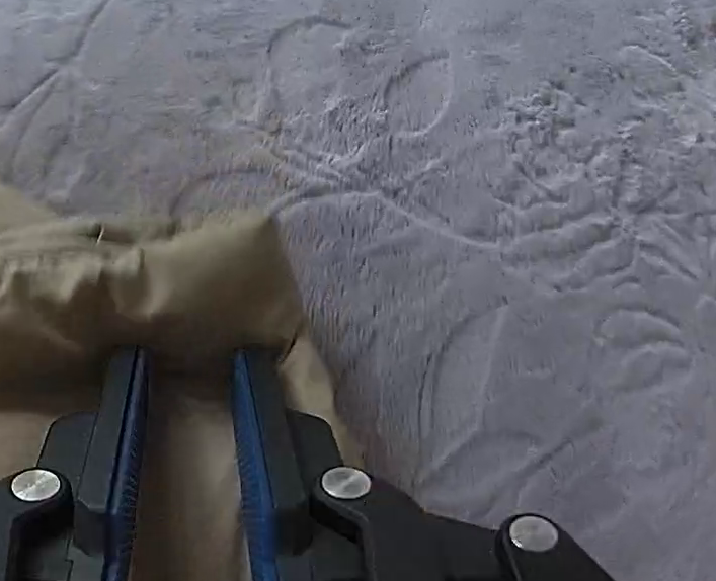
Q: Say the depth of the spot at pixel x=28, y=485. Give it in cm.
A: It's 7.4 cm away.
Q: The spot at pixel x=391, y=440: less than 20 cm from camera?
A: Yes.
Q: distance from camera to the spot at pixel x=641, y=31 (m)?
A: 0.171 m from the camera.
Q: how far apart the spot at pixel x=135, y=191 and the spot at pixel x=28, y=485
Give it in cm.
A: roughly 9.8 cm
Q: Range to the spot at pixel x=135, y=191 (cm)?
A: 15.4 cm from the camera.
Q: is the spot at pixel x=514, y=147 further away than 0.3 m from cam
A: No.
